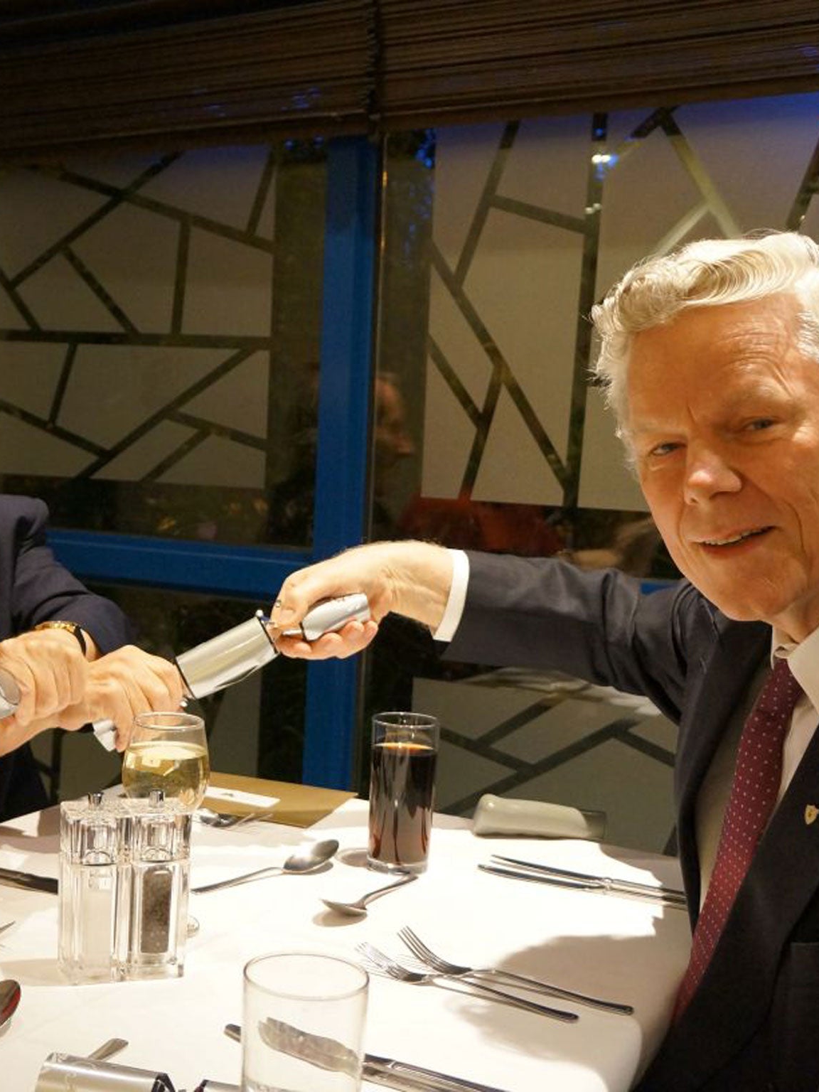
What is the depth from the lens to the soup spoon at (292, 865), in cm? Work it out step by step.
Opposite edges: (194, 894), (338, 840)
Real size across the line of sight ≈ 19.0 cm
Apparent size = √((338 - 194)² + (894 - 840)²) = 154 px
Focal length ≈ 1300 px
Depth = focal length × real size / apparent size = 1300 × 19.0 / 154 = 160.4 cm
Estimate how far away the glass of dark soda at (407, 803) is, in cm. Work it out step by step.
Opposite edges: (407, 712), (396, 874)
Real size across the line of sight ≈ 20.2 cm
Apparent size = √((407 - 396)² + (874 - 712)²) = 162 px
Depth = focal length × real size / apparent size = 1300 × 20.2 / 162 = 162.1 cm
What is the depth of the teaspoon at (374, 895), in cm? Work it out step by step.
Opposite edges: (324, 904), (418, 876)
Real size across the line of sight ≈ 11.0 cm
Apparent size = √((418 - 324)² + (904 - 876)²) = 98 px
Depth = focal length × real size / apparent size = 1300 × 11.0 / 98 = 145.9 cm
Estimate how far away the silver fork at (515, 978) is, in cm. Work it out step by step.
Opposite edges: (397, 933), (631, 1015)
Real size across the line of sight ≈ 24.7 cm
Apparent size = √((631 - 397)² + (1015 - 933)²) = 248 px
Depth = focal length × real size / apparent size = 1300 × 24.7 / 248 = 129.5 cm
